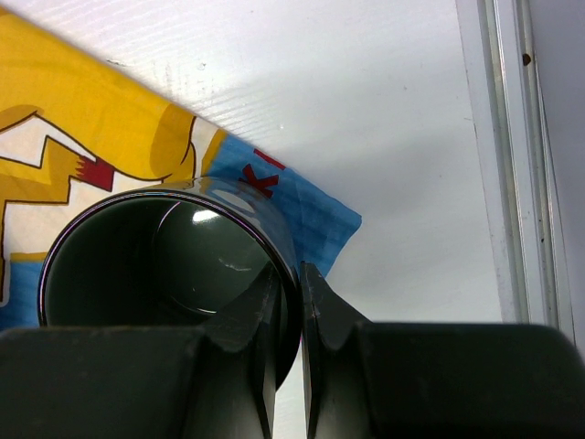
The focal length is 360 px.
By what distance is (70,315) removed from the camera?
0.429 feet

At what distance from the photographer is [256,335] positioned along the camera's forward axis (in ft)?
0.244

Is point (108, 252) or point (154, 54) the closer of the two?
point (108, 252)

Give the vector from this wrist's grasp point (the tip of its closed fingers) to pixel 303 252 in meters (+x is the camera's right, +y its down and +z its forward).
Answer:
(0.008, -0.001, 0.055)

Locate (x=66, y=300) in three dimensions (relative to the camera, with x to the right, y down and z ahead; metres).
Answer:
(-0.080, 0.030, 0.128)

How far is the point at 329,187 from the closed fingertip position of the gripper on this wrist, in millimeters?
67

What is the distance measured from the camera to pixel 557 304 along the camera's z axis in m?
0.240

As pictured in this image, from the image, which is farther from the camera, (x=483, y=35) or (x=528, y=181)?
(x=528, y=181)

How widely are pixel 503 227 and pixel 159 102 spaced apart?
0.210 metres

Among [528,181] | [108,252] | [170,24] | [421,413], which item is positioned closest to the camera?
[421,413]

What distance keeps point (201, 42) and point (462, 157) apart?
15.2 centimetres

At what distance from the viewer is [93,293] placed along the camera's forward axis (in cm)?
14.3

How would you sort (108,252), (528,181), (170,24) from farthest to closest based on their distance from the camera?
(528,181), (170,24), (108,252)

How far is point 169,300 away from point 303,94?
0.129 metres

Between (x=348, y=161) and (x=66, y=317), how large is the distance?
14.8 centimetres

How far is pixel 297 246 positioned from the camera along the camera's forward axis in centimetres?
20.2

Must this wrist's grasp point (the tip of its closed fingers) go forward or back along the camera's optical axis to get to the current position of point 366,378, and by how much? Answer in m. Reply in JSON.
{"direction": "back", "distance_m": 0.115}

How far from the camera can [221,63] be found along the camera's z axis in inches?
7.26

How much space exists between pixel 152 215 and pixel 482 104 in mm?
185

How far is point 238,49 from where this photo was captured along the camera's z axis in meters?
0.183

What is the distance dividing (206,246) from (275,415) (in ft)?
0.421

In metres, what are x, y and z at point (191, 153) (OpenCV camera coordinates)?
(-0.052, -0.035, 0.192)

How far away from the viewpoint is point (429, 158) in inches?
7.80

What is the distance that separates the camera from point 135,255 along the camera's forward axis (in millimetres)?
172

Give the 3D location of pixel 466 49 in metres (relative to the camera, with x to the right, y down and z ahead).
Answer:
(0.092, -0.088, 0.185)

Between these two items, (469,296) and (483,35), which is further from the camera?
(469,296)

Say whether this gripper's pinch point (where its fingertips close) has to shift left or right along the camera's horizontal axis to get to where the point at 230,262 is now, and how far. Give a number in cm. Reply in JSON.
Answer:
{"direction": "left", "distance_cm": 3.1}
